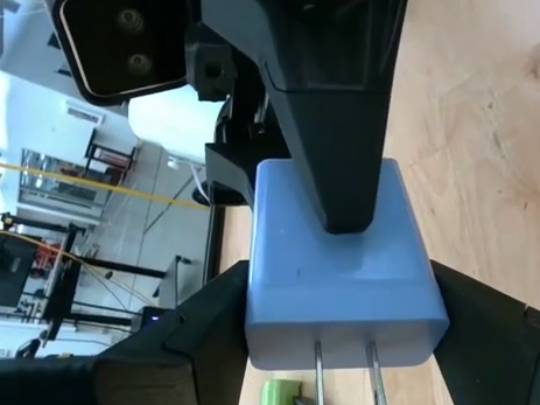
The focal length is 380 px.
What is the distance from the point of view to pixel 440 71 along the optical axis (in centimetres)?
28.9

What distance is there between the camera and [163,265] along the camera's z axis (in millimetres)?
3923

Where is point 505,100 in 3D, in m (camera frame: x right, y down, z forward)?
(0.152, -0.066, 0.232)

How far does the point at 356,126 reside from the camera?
3.29 inches

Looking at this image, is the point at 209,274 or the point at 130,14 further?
the point at 209,274

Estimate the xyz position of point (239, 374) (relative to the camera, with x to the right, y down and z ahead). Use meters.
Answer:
(-0.007, 0.039, 0.086)

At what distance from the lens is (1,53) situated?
4.79 meters

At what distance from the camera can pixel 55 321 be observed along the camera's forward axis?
8.473 feet

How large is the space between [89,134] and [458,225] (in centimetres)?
602.1

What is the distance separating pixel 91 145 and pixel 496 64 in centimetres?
612.1

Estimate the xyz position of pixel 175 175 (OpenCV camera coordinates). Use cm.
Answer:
(-109.7, -31.3, 453.3)

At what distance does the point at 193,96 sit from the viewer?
18.38 inches

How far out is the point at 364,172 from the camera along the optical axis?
8.2cm

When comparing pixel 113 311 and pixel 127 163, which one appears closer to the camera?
pixel 113 311

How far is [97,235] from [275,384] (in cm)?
542.2

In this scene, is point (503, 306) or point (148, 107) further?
point (148, 107)

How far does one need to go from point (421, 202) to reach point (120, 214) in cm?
534.9

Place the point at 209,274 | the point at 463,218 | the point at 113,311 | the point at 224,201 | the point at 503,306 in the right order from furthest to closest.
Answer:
the point at 113,311 → the point at 209,274 → the point at 463,218 → the point at 224,201 → the point at 503,306

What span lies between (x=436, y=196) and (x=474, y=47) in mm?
114

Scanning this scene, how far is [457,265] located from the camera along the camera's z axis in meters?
0.23

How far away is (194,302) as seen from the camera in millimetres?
79

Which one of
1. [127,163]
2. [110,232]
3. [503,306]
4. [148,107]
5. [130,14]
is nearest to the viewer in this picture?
[503,306]

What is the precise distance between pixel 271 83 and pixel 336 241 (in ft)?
0.13
